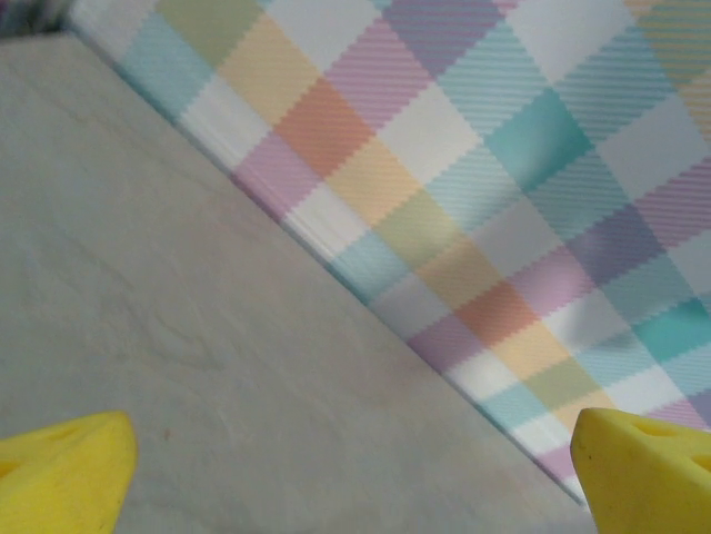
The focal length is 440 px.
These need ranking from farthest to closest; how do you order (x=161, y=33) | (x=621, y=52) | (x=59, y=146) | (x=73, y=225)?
1. (x=161, y=33)
2. (x=621, y=52)
3. (x=59, y=146)
4. (x=73, y=225)

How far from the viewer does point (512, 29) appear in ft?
1.440

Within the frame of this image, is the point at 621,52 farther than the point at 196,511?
Yes

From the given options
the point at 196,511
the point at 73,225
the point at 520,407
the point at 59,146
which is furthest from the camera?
the point at 520,407

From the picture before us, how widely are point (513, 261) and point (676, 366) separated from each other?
1.017ft

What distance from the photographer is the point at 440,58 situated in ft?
1.512

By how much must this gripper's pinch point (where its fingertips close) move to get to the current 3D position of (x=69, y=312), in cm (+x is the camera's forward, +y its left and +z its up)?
(21.1, 19.7, 0.5)

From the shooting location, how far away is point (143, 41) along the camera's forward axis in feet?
1.596

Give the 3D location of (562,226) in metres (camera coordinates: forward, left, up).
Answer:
(0.542, -0.267, 0.053)

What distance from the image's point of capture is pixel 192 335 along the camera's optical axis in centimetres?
37.0

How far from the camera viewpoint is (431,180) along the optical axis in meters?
0.531

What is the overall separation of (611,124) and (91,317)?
0.537 metres

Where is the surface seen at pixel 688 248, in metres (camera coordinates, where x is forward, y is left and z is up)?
(0.538, -0.423, 0.025)

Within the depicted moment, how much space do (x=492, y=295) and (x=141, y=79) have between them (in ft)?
1.717

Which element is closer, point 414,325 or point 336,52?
point 336,52

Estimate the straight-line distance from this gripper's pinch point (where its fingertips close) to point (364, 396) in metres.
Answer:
0.425

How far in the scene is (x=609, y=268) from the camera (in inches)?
22.24

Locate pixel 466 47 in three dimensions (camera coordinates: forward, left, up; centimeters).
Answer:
(45.2, -12.2, 23.1)

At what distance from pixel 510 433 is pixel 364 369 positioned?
1.207 ft

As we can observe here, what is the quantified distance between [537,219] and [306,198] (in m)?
0.292

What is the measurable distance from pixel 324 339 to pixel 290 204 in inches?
7.24

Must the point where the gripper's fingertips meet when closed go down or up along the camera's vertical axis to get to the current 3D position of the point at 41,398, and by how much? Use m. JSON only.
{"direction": "down", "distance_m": 0.044}

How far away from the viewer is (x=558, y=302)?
600mm

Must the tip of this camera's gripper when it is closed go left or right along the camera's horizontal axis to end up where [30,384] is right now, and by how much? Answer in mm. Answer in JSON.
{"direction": "left", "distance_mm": 194}

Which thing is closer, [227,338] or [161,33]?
[227,338]

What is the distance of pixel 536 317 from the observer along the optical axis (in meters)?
0.617

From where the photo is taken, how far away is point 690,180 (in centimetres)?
49.5
